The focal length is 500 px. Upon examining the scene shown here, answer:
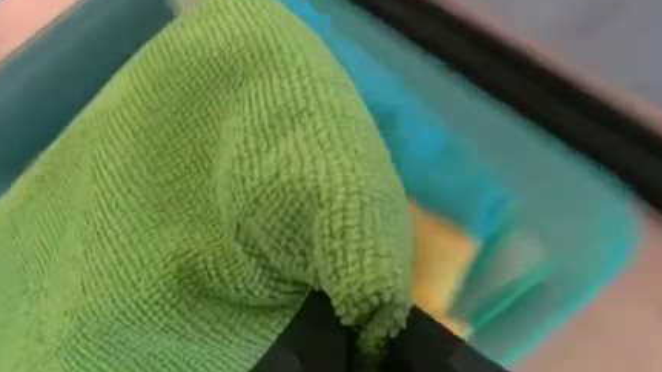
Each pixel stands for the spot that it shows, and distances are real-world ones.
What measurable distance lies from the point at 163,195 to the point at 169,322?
3.2cm

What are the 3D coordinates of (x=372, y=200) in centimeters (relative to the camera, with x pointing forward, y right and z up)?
(9.8, 0.8, -0.3)

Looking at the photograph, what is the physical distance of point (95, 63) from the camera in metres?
0.26

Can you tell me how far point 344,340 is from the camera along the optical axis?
0.249ft

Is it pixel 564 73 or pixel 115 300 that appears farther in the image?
pixel 564 73

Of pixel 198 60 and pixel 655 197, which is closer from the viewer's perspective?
pixel 198 60

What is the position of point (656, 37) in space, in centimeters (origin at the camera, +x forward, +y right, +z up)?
(112.0, 69.7, 31.6)

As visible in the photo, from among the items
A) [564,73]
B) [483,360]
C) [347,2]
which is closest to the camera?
[483,360]

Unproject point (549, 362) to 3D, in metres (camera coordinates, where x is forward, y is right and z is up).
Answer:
(0.185, 0.081, -0.066)

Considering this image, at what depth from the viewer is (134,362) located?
0.368ft

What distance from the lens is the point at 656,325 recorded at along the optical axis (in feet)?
0.60

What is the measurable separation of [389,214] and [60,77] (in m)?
0.23

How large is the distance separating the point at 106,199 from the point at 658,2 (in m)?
1.36

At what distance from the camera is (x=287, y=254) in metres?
0.10

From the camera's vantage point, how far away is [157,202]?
0.12 meters

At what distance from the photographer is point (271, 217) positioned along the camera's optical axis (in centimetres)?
10.4

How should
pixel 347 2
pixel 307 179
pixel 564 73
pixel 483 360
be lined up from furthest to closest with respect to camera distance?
pixel 347 2, pixel 564 73, pixel 307 179, pixel 483 360

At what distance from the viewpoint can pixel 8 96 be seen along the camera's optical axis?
0.811 feet

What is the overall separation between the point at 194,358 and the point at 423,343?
62 mm

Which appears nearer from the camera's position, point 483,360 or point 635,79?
point 483,360

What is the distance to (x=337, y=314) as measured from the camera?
85 millimetres

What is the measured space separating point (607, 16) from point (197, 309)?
52.12 inches

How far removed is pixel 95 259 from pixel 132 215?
14mm
